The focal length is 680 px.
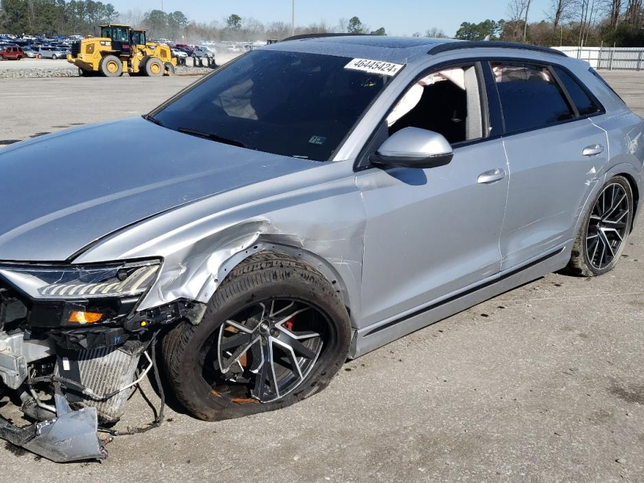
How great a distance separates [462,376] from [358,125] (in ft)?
4.59

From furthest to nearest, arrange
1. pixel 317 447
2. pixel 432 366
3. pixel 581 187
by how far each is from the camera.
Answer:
pixel 581 187 → pixel 432 366 → pixel 317 447

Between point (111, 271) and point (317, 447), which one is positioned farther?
point (317, 447)

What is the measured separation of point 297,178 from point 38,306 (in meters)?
1.22

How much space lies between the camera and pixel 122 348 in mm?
2496

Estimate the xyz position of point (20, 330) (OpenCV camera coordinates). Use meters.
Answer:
(-1.09, 0.32, 2.39)

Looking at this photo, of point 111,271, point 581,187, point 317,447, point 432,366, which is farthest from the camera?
point 581,187

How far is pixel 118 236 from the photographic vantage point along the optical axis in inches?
96.2

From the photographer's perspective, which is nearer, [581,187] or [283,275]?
[283,275]

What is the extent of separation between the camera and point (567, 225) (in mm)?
4428

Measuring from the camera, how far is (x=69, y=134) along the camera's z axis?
3.83 meters

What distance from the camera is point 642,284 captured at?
505cm

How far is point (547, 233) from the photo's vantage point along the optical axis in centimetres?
426

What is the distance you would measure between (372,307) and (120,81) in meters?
27.8

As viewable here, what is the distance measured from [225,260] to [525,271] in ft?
7.32

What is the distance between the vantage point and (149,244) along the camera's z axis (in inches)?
96.9

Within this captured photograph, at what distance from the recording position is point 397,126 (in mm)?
3474

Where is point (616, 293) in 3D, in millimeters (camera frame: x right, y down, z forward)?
(2032, 354, 4847)

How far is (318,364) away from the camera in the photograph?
3136 millimetres

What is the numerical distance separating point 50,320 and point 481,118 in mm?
2545

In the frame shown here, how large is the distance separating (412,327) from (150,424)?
1.40m

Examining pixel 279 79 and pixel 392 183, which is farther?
pixel 279 79

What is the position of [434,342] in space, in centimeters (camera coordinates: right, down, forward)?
(64, 57, 394)
